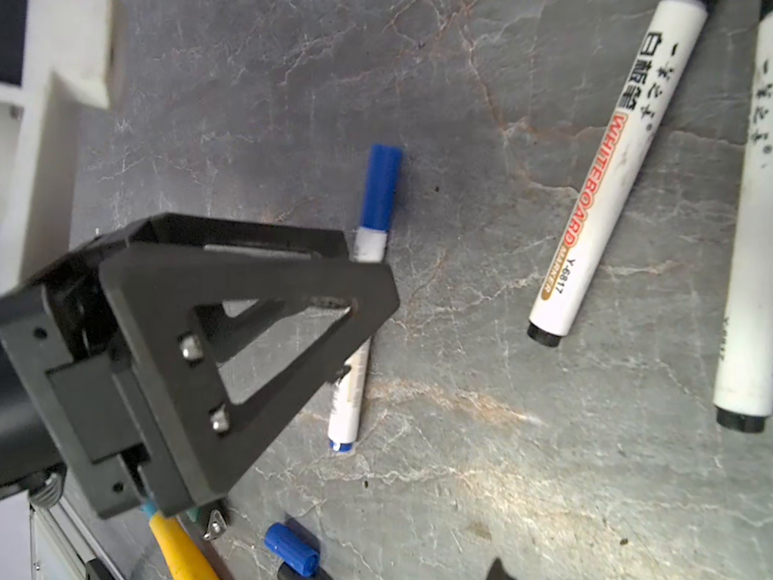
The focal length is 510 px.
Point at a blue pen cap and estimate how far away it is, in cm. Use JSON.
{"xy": [282, 538], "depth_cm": 28.9}
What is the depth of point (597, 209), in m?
0.16
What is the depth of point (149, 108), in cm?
37.2
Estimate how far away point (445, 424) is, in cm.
22.0
